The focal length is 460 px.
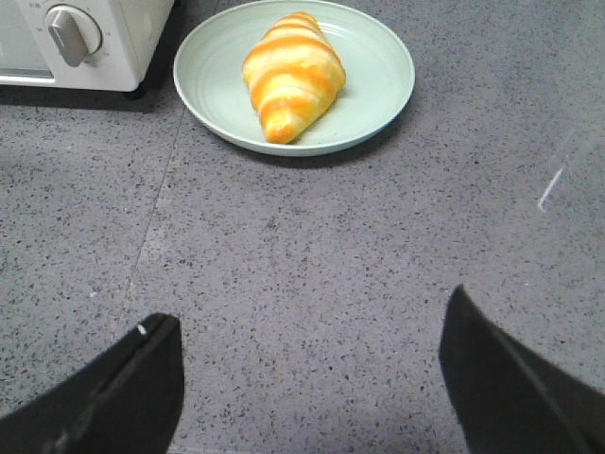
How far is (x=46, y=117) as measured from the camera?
0.382m

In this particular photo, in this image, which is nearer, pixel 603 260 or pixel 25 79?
pixel 603 260

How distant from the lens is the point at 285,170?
355 millimetres

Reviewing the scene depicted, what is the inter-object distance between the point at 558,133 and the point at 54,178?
1.298 ft

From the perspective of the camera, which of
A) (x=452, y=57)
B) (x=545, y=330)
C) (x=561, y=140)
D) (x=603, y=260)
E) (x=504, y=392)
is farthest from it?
(x=452, y=57)

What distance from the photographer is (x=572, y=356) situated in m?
0.274

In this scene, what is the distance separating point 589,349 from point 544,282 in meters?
0.046

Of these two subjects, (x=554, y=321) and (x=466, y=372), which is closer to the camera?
(x=466, y=372)

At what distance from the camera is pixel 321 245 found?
1.034 feet

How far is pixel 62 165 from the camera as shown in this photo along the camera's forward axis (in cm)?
35.2

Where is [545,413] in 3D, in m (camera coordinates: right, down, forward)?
(0.036, 0.029, 0.070)

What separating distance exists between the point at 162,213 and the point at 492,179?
245 mm

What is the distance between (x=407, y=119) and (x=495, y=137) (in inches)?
2.81

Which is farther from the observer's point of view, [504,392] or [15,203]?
[15,203]

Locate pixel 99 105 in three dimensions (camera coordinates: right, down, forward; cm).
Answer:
(-16.7, -9.2, 39.2)

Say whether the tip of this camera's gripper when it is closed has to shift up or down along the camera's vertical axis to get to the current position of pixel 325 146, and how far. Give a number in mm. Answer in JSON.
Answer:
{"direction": "up", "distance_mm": 82}

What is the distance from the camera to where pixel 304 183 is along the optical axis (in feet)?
1.141

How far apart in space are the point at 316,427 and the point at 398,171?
0.637 ft

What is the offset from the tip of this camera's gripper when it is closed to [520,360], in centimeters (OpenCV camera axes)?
(3.7, -0.6, -3.2)

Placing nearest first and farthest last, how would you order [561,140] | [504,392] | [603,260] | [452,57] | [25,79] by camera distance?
[504,392] < [603,260] < [25,79] < [561,140] < [452,57]

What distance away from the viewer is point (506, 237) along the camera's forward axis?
0.322 m

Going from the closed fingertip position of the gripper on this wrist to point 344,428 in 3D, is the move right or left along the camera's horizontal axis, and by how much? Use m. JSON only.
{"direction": "right", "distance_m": 0.021}

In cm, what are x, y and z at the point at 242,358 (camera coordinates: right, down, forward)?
(-3.3, 8.2, 26.8)

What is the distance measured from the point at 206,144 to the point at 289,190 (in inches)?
3.19

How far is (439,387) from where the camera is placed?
261 millimetres

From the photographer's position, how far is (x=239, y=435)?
0.803ft

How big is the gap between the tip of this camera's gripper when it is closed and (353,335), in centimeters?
16.9
